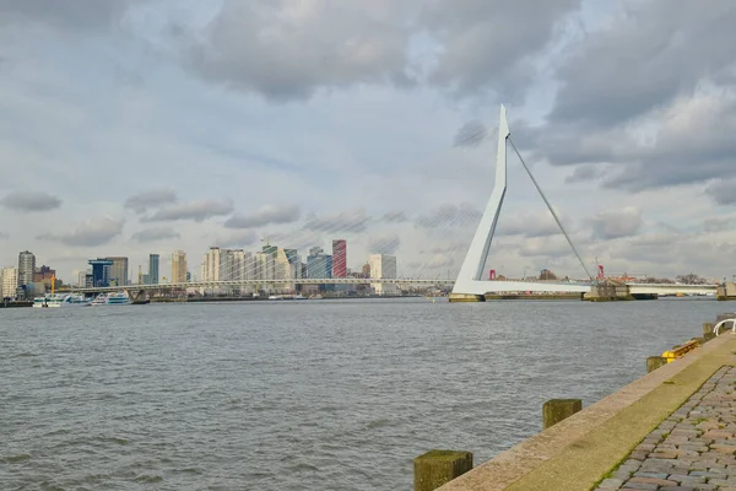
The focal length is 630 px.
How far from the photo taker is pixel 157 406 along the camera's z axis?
13.5 m

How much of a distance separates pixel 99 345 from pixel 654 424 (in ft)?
94.7

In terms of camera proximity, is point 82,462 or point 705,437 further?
point 82,462

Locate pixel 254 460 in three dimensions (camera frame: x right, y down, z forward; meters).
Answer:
(-1.61, 3.05, 8.98)

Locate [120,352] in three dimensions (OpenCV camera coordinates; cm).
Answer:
(-1021, 443, 2617)

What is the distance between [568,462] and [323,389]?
10593 millimetres

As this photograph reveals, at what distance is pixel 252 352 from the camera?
2466 cm

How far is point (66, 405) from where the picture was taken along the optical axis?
14.0m

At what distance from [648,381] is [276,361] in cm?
1418

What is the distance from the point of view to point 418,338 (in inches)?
1209

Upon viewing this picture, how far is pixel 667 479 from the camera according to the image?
426 cm

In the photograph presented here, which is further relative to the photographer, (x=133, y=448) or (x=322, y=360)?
(x=322, y=360)

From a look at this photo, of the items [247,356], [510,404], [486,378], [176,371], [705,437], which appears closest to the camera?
[705,437]

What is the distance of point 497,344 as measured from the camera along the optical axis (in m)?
26.8

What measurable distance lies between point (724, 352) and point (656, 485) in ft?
33.7

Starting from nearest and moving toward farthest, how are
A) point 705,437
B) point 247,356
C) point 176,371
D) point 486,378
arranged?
point 705,437
point 486,378
point 176,371
point 247,356

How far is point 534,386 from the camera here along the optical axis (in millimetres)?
14852

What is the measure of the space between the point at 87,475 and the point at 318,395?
6067mm

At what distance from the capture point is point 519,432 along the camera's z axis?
32.9 feet

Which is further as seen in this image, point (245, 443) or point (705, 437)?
point (245, 443)

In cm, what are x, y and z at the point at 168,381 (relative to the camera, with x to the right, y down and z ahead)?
(-546, 371, 1736)

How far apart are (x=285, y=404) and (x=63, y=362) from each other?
1349cm

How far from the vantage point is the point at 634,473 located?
443cm
